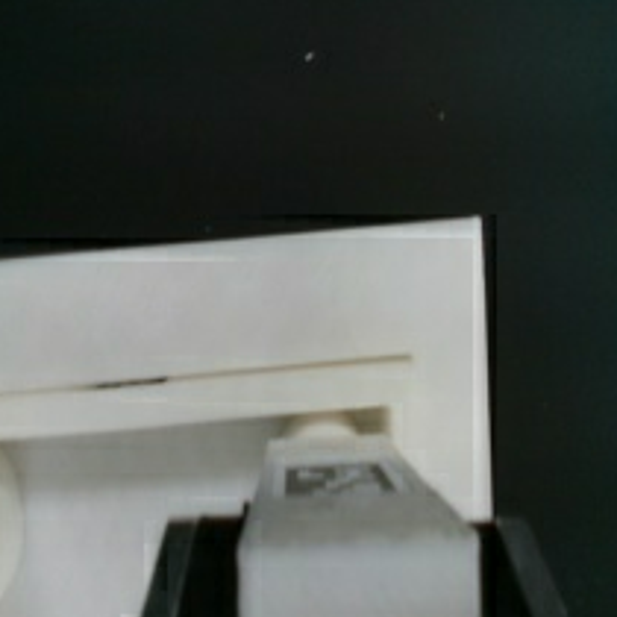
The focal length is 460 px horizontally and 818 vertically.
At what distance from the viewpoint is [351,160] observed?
0.506ft

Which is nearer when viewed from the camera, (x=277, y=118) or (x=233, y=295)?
(x=233, y=295)

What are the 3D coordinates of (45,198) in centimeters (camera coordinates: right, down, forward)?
(-8.7, -2.0, 15.4)

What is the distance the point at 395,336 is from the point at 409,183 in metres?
0.041

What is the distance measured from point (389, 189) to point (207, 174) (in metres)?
0.061

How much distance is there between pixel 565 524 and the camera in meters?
0.156

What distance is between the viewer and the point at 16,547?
0.493 feet

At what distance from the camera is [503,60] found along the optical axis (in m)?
0.153

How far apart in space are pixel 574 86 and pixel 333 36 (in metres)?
0.081

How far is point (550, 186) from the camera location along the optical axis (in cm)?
15.4

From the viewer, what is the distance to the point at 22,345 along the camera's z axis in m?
0.127

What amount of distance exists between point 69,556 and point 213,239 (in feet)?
0.245

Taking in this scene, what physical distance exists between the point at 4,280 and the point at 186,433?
0.185 ft

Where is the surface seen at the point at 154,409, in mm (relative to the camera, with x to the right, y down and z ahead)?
(-42, 15, 126)

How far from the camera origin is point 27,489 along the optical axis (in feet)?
0.501

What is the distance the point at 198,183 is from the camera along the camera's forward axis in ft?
0.506

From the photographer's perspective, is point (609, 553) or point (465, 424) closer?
point (465, 424)

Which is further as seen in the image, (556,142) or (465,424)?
(556,142)

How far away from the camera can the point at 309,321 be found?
12.6 centimetres

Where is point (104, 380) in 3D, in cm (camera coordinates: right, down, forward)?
(-5.5, 1.1, 12.7)

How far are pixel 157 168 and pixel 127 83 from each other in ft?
0.060
